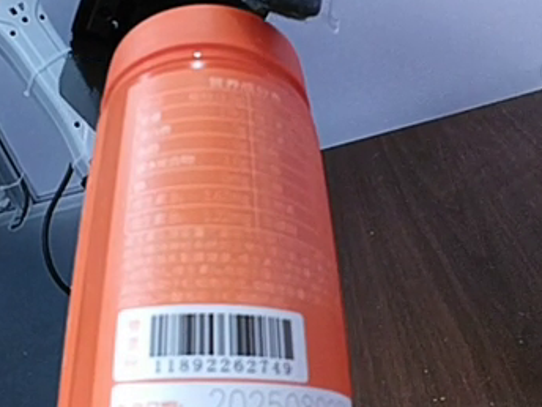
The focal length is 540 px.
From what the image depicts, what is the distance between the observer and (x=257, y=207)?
0.084 meters

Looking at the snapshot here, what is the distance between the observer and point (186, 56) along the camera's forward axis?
0.329 ft

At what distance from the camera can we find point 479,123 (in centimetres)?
63.9

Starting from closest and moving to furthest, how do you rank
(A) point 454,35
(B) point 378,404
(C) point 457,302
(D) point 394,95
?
(B) point 378,404 < (C) point 457,302 < (A) point 454,35 < (D) point 394,95

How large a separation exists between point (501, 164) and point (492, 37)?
220 millimetres

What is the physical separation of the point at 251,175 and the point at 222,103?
16 millimetres

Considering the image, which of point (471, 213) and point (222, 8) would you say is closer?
point (222, 8)

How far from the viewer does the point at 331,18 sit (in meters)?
0.651

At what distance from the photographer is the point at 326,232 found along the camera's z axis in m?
0.094

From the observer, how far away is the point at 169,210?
82 millimetres

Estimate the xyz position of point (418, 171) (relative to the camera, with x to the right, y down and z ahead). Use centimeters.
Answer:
(16.9, -3.5, 59.8)

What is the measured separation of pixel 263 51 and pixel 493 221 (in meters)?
0.458

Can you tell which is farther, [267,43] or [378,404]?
[378,404]

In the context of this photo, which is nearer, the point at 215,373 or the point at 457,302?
the point at 215,373

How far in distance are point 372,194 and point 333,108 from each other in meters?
0.183

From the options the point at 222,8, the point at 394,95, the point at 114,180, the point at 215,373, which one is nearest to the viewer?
the point at 215,373

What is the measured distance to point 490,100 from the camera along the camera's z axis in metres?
0.732

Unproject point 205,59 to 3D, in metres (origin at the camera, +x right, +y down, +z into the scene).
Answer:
(-0.012, -0.028, 0.100)

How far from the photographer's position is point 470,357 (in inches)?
15.57

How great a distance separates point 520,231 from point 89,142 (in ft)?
1.365

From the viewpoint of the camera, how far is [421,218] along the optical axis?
53.7cm

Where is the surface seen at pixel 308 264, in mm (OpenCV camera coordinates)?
(6, 10, 85)

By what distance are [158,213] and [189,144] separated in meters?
0.014
